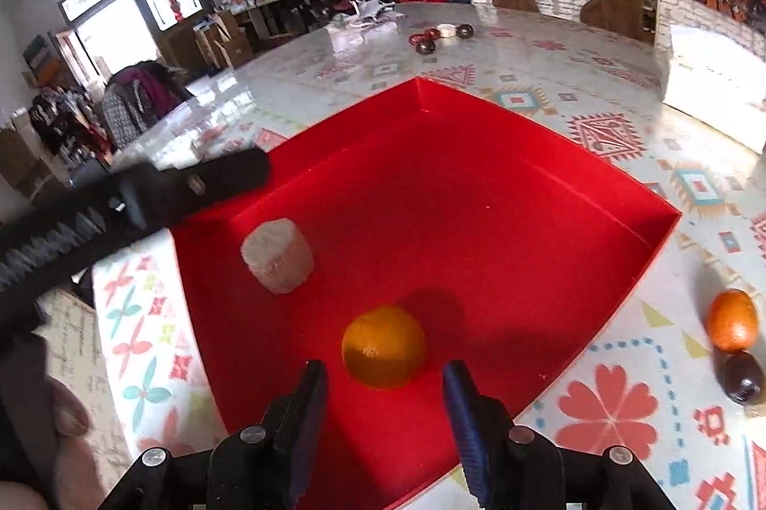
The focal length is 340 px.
Where should a robot be, left or right of the red tray located at 663,231, to push it away from the side edge of the picture it's nearest?
(A) left
(B) right
Answer: (B)
If the photo were flipped upside down, which of the orange located at 384,353 or the beige round cake located at 278,256 would end up nearer the bottom edge?
(A) the orange
(B) the beige round cake
Answer: (B)
If the photo is trimmed a little at a time from the bottom, which of the orange located at 384,353 or the beige round cake located at 278,256 gets cut off first?
(A) the beige round cake
(B) the orange
Answer: (B)
